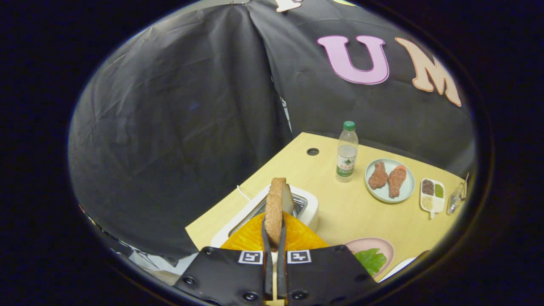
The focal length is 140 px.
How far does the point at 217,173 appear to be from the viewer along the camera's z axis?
63.7 cm

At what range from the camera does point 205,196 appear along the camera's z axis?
62.4cm

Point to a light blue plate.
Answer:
(403,194)

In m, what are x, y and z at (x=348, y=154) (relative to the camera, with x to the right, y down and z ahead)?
(0.197, -0.012, 0.343)

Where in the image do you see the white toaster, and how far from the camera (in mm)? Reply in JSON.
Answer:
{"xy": [311, 207], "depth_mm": 203}

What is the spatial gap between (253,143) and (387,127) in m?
0.67

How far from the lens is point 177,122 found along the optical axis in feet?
1.44

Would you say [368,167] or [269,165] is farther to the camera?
[269,165]

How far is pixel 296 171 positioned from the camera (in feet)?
1.66

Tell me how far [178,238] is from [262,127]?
0.92 metres

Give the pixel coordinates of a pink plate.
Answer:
(384,245)

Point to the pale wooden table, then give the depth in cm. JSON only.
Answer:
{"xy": [353, 212], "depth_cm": 31.7}

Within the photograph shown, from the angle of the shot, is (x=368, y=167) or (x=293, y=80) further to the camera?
(x=293, y=80)

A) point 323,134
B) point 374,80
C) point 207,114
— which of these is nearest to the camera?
point 374,80

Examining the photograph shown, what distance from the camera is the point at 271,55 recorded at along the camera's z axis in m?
0.52

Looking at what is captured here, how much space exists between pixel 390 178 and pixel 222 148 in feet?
2.29

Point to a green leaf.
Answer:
[370,260]

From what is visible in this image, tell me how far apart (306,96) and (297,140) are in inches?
10.33

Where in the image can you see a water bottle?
(347, 153)

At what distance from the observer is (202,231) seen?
0.34m

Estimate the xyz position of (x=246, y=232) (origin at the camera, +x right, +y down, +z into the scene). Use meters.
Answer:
(-0.024, 0.068, 0.095)

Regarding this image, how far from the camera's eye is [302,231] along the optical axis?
97 mm

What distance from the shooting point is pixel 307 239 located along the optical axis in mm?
84
